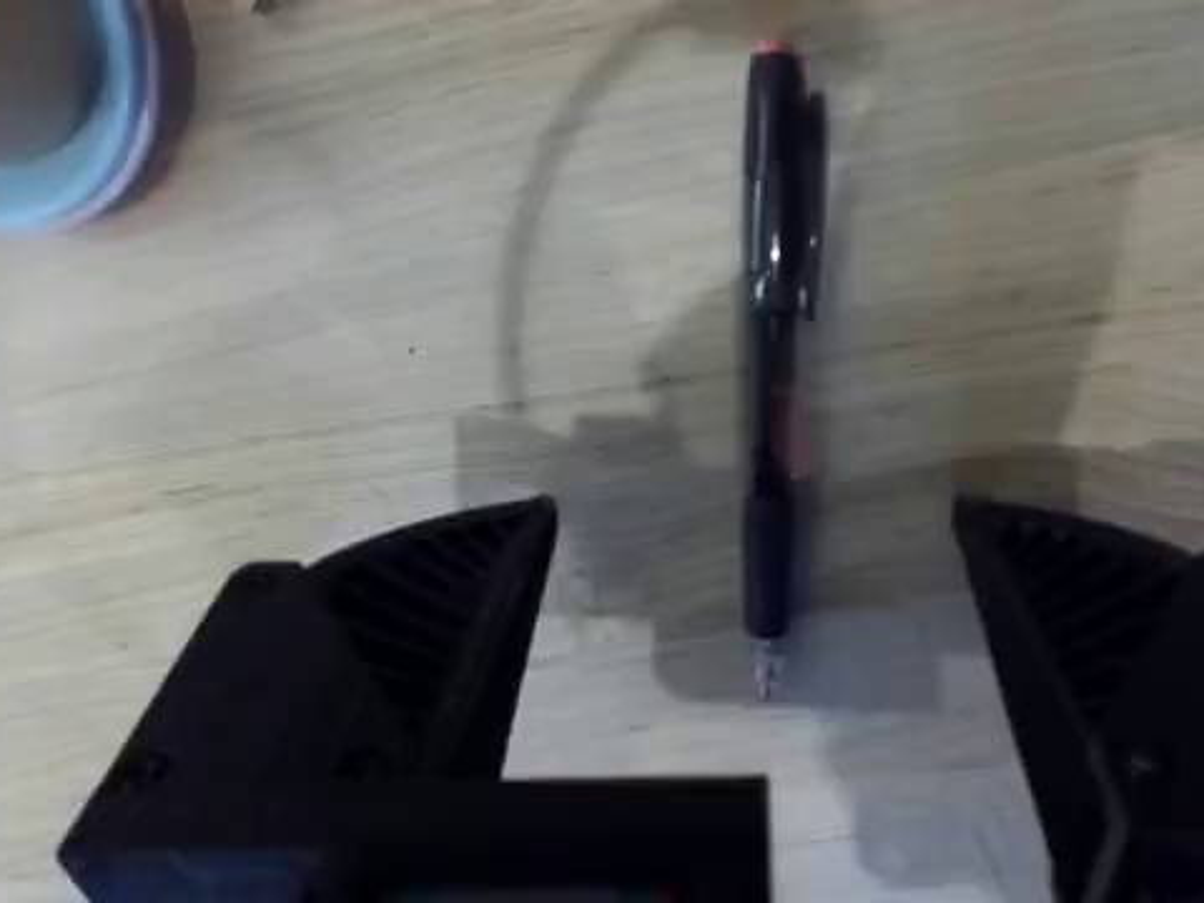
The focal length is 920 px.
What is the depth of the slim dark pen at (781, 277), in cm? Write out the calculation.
Physical size: about 14.4 cm
Opposite edges: (772, 691), (787, 49)
Size in the image = sqrt((787 - 772)^2 + (691 - 49)^2) = 642 px
Distance = focal length * physical size / size in the image = 920 * 14.4 / 642 = 20.6 cm
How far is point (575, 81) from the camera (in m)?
0.197
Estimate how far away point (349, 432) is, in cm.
22.5
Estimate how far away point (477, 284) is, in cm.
21.1
